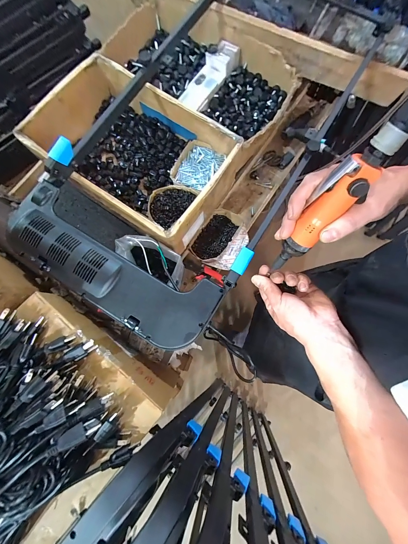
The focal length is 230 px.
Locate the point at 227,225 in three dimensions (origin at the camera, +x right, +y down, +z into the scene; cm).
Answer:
(7.5, -14.8, 74.1)

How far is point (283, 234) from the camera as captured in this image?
31.7cm

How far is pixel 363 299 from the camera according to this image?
33.6 centimetres

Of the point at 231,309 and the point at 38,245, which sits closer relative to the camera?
the point at 38,245

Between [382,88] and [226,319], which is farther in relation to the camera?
[226,319]

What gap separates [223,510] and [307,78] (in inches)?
48.52

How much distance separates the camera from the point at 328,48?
69.5 cm

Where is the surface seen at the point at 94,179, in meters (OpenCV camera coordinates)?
(-0.360, -0.304, 0.762)

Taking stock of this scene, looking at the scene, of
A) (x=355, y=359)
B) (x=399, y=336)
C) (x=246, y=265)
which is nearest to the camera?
(x=399, y=336)

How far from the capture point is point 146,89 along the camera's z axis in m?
0.67

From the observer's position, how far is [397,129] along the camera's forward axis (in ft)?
0.70

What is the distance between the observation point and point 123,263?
488 millimetres

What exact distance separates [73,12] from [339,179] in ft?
5.19

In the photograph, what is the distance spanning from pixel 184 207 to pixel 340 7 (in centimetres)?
75.3

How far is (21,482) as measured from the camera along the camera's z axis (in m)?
0.33

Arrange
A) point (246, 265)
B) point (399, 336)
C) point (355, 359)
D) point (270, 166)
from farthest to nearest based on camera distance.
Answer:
point (270, 166)
point (246, 265)
point (355, 359)
point (399, 336)

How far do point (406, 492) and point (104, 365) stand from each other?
0.44 meters

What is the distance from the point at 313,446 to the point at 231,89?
1717 millimetres

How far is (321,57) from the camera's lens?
72.1 cm

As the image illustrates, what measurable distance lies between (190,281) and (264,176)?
0.47m

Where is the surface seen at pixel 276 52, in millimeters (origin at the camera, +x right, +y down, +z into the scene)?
(236, -711, 750)

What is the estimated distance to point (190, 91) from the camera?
31.27 inches

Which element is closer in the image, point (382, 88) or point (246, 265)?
point (246, 265)
